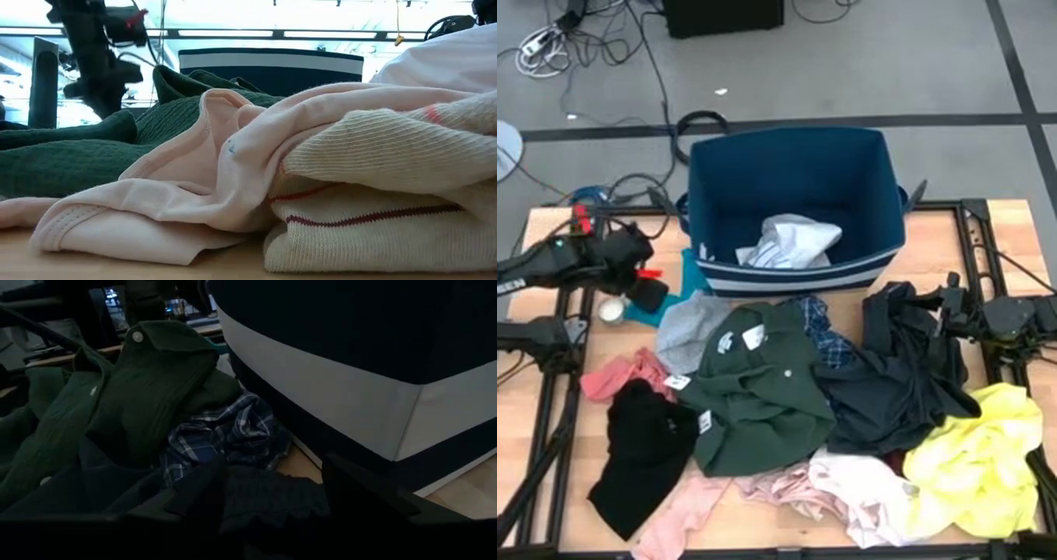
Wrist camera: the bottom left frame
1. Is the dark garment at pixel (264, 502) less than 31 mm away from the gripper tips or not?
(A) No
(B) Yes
(A) No
